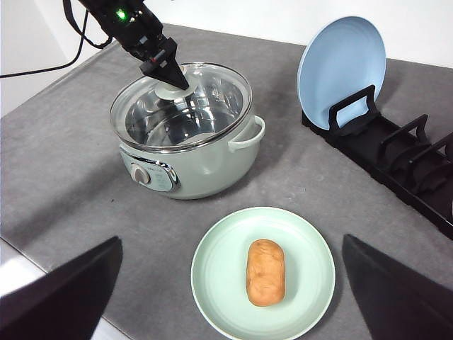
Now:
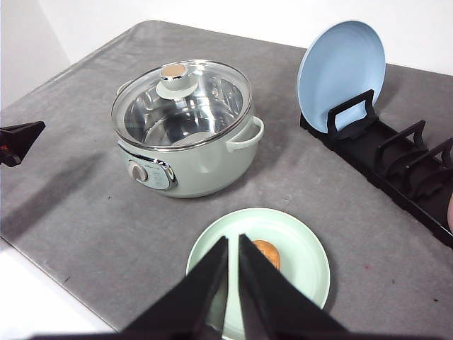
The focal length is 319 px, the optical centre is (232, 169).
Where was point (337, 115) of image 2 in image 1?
[338, 112]
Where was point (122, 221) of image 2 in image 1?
[125, 223]
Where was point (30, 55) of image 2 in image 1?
[31, 61]
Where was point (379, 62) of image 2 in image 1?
[379, 57]
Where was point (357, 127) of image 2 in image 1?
[358, 123]
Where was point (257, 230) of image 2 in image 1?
[261, 229]
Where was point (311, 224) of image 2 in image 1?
[315, 221]
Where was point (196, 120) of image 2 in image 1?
[197, 121]
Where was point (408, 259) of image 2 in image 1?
[414, 255]
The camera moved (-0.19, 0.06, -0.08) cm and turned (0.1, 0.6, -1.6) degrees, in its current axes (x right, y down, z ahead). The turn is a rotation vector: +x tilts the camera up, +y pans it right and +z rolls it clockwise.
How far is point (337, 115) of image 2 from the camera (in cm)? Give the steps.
Match in image 1: (338, 112)
Lens distortion: small
Without the rotation = (338, 112) rotated by (-0.1, -0.6, 1.6) degrees = (336, 116)
Shift in x = 336 - 337 = -1 px, too small to triangulate
Depth ~ 61.6 cm
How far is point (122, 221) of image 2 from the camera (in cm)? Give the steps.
Match in image 1: (125, 223)
Lens distortion: small
Without the rotation = (125, 223) rotated by (-0.1, -0.6, 1.6) degrees = (120, 221)
Shift in x = 120 - 122 = -2 px, too small to triangulate
Depth ~ 55.8 cm
